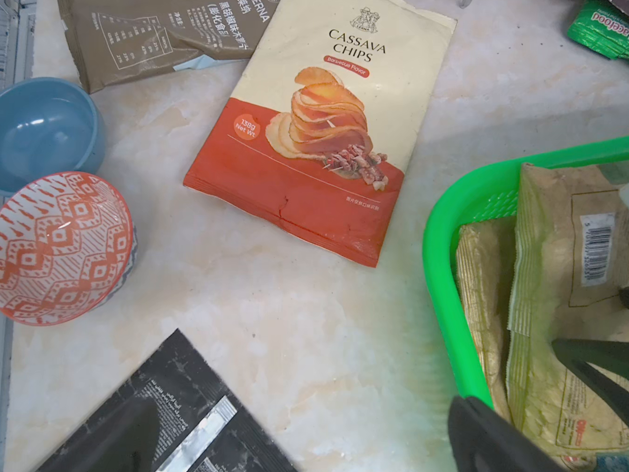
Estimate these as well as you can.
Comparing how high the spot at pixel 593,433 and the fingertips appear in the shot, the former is lower.
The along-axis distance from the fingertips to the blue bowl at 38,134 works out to 26 centimetres.
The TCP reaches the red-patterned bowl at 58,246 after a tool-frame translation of 20 centimetres left, 5 centimetres down and 17 centimetres forward.
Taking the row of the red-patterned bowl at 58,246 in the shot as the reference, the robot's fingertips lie below it.
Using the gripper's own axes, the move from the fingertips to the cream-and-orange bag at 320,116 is 3 centimetres right, 4 centimetres up and 26 centimetres forward.
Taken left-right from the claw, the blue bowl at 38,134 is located 25 centimetres left.
